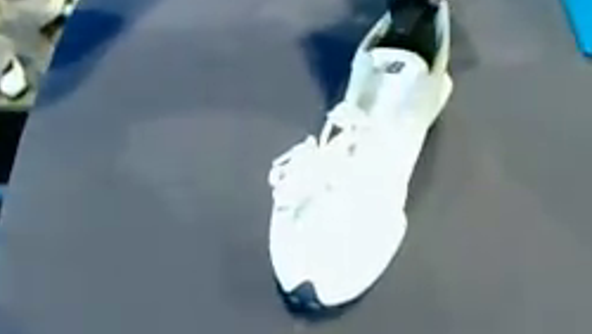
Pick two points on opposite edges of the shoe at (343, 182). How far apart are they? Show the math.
Physical size: about 22.7 cm
Edge pixels: (302, 310), (388, 46)
Size in pixels = sqrt((388 - 302)^2 + (310 - 46)^2) = 278 px
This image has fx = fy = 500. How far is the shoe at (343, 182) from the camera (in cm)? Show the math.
Distance from the camera = focal length * physical size / size in pixels = 500 * 22.7 / 278 = 40.8 cm
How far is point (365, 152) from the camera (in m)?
0.386
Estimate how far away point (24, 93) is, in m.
1.355
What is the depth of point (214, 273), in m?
0.414
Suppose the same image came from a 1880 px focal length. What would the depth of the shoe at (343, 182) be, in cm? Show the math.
Distance from the camera = focal length * physical size / size in pixels = 1880 * 22.7 / 278 = 153.5 cm
